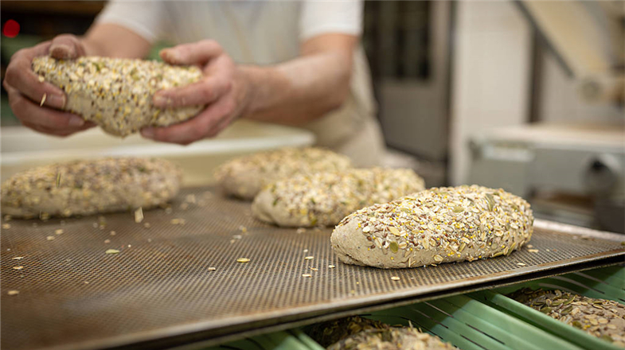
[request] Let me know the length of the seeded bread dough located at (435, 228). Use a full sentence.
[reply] The length of the seeded bread dough located at (435, 228) is about 22.5 cm.
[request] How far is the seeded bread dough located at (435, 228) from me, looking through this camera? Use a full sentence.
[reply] In this image, the depth of the seeded bread dough located at (435, 228) is roughly 73.9 cm.
